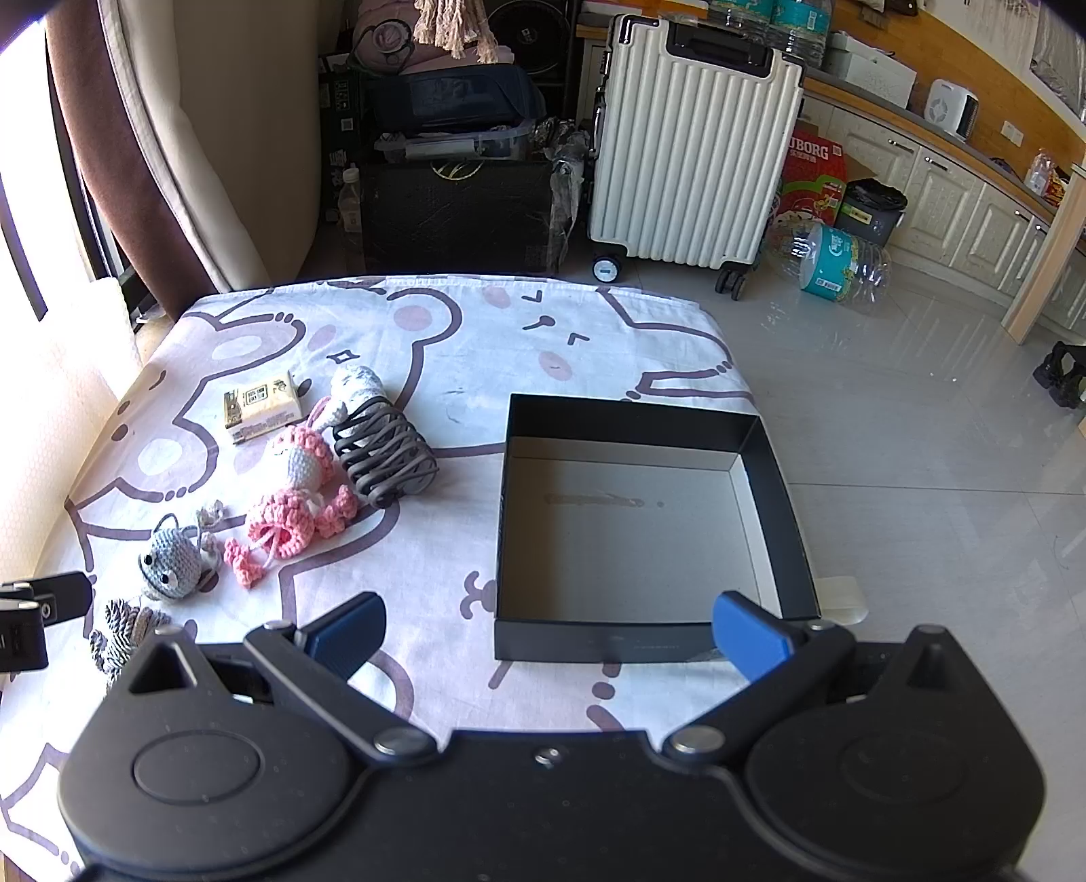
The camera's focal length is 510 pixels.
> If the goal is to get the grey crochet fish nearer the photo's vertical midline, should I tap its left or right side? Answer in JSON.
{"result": "left"}
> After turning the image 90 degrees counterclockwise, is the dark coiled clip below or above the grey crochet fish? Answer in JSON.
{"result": "above"}
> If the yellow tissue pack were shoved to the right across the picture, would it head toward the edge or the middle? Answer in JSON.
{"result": "the middle"}
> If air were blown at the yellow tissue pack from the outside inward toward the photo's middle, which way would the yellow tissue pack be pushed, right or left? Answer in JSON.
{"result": "right"}
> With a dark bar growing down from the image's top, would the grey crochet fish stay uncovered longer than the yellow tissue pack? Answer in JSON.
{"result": "yes"}
